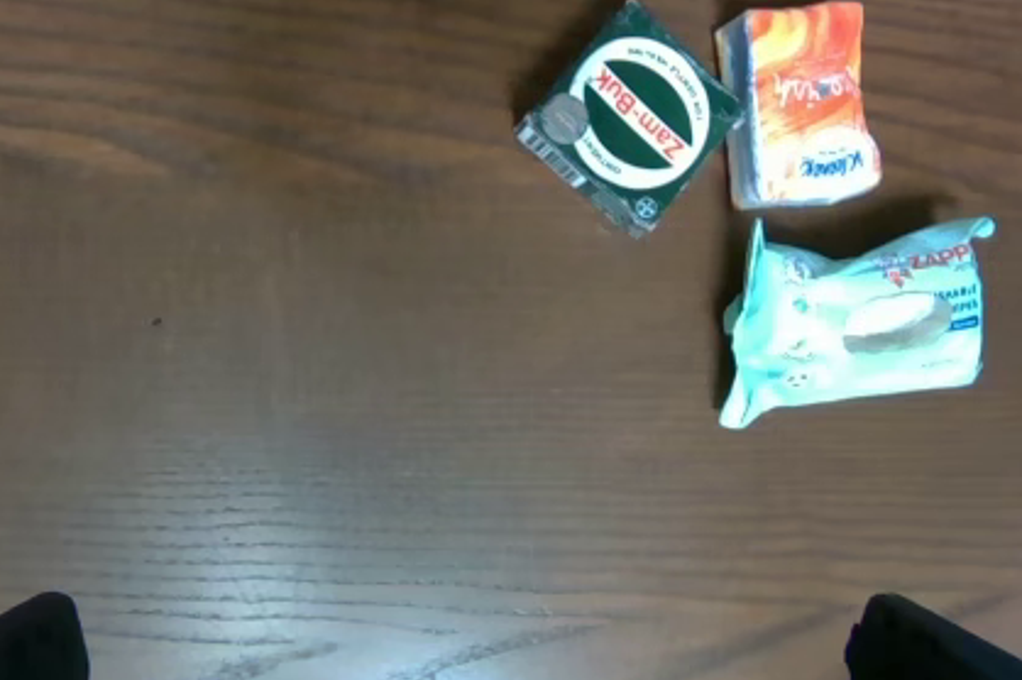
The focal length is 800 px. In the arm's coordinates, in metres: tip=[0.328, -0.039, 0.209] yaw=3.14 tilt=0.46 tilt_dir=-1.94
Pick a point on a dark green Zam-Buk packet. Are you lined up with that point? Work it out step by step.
Dark green Zam-Buk packet: pixel (636, 116)
Where the gripper would land: (358, 431)
Offset right in the image ≈ 0.101 m
Offset up in the image ≈ 0.120 m
Image right, in the arm's axes = (cos(yaw), sin(yaw)) = (cos(3.14), sin(3.14)) = (-1.000, 0.002)
Image up, in the arm's axes = (-sin(yaw), cos(yaw)) = (-0.002, -1.000)
Move = offset right × image right + offset up × image up = 0.101 × (-1.000, 0.002) + 0.120 × (-0.002, -1.000) = (-0.101, -0.120) m
New position = tip + move = (0.328, -0.039) + (-0.101, -0.120) = (0.227, -0.159) m
Length of the move = √((-0.101)² + (-0.120)²) = 0.157 m
Lined up (within 0.02 m)? 0.157 ≥ 0.02, so no
